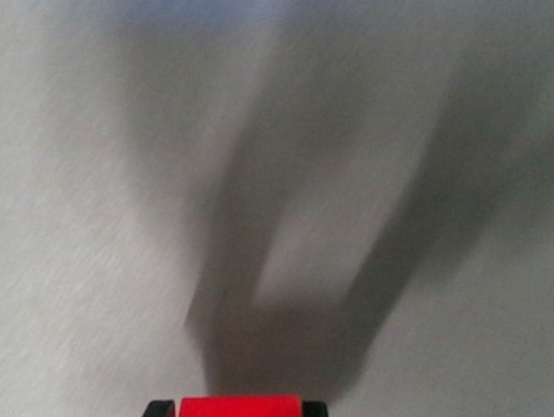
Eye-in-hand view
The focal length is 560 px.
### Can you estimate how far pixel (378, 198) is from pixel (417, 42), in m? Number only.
0.04

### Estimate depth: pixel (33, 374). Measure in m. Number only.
0.17

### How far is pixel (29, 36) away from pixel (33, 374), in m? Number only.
0.10

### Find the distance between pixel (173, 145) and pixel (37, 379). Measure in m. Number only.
0.09

